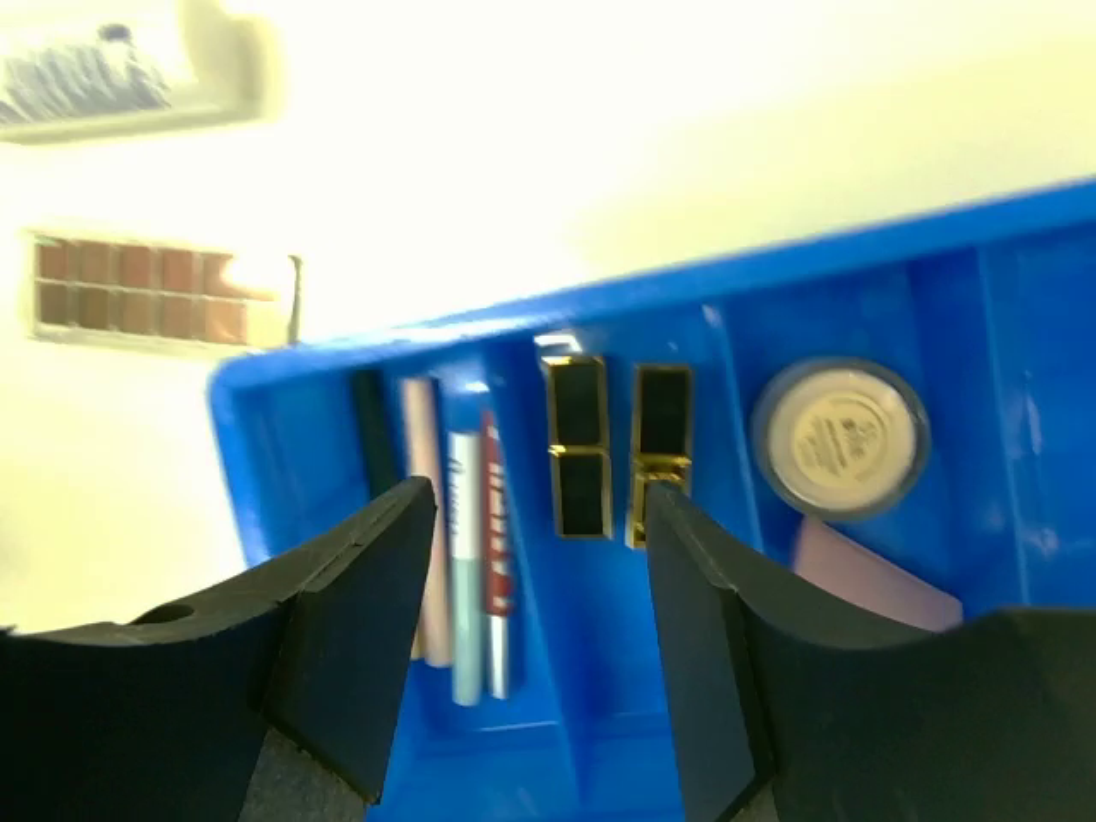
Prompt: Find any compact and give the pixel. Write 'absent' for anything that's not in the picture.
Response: (x=839, y=435)

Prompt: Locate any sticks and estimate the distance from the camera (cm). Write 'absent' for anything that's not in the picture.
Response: (x=463, y=531), 29.2 cm

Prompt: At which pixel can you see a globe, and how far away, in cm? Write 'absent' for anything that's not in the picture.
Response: absent

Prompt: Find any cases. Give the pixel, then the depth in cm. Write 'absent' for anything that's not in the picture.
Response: (x=577, y=449), 27.2 cm

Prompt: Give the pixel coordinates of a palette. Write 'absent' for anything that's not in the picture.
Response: (x=154, y=290)

